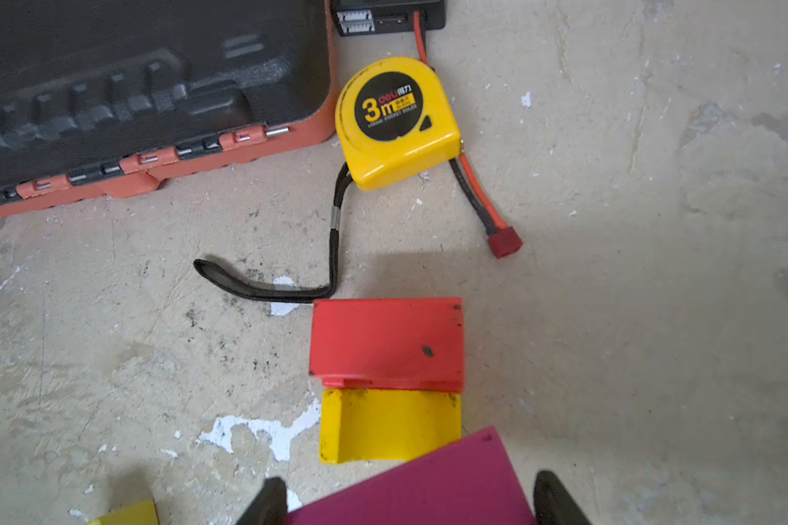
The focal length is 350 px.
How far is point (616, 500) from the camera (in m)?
0.150
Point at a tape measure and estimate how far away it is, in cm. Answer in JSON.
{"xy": [398, 130], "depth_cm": 17.3}
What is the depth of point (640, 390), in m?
0.157
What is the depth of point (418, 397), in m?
0.158
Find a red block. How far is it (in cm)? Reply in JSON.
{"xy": [384, 344], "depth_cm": 13.3}
